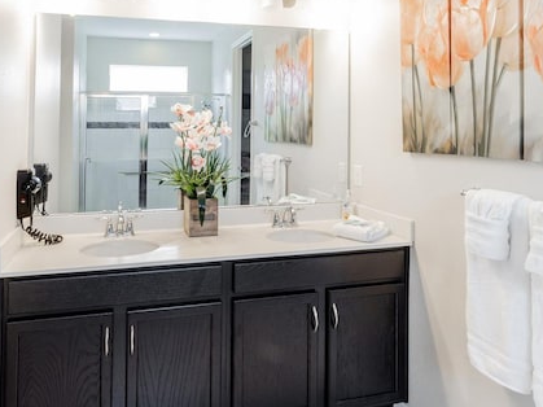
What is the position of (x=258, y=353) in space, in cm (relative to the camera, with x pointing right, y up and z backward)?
(-5, -64, -209)

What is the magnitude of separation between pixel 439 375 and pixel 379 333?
12.4 inches

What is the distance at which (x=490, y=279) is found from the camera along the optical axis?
1632 mm

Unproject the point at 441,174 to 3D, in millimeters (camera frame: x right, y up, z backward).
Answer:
(700, 120, -2021)

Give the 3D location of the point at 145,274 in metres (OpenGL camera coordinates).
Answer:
(-0.49, -0.28, -1.93)

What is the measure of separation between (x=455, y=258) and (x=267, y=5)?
1.60m

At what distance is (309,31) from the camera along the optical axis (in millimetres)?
2754

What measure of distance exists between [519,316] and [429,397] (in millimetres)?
810

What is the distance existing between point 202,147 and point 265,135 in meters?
0.39

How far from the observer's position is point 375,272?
2241 mm

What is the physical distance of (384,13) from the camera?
94.7 inches

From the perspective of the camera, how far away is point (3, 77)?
5.97 ft

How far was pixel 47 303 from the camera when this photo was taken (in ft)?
6.00

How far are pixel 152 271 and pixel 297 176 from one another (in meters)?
1.12

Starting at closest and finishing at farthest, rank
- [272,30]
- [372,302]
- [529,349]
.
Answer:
[529,349], [372,302], [272,30]

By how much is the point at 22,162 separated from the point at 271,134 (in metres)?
1.25

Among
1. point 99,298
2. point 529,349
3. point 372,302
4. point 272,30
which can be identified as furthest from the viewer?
point 272,30

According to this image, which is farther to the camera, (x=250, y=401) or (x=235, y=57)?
(x=235, y=57)

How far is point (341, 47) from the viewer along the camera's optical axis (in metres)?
2.78

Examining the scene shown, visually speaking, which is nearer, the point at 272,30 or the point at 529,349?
the point at 529,349

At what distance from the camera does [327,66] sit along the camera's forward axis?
277 centimetres

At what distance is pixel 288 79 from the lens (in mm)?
2761

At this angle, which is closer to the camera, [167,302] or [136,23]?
[167,302]
